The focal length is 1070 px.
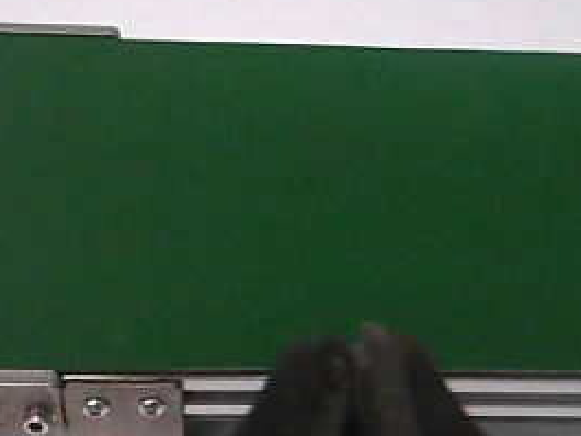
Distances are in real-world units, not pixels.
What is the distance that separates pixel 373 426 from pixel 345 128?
11.31 inches

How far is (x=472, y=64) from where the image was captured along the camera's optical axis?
0.408 m

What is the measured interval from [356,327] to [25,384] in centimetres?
9.5

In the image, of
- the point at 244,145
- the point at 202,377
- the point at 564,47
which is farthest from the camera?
the point at 564,47

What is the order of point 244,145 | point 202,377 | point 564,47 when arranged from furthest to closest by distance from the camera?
point 564,47 → point 244,145 → point 202,377

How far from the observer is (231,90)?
0.394m

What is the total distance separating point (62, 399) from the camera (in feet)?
1.026

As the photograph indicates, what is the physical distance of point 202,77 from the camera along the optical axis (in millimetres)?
398

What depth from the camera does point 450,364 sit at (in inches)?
12.45

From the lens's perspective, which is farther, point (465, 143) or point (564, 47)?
point (564, 47)

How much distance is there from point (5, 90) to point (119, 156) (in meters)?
0.054

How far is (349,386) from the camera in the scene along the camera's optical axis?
111 mm

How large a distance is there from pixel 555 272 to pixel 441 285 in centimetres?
3.8

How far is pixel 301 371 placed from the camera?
0.109m

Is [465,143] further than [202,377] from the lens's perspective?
Yes

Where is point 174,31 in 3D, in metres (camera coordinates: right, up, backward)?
(-0.057, 0.091, -0.524)

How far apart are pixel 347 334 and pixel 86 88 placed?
141mm

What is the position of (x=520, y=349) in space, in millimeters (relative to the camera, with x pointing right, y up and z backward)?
(69, -39, -320)

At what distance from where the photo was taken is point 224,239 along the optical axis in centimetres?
34.6

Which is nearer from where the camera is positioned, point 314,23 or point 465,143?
point 465,143

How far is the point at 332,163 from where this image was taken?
371 millimetres

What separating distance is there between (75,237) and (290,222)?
2.68 inches

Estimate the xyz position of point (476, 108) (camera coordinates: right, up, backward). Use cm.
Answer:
(6.9, 4.0, -39.2)
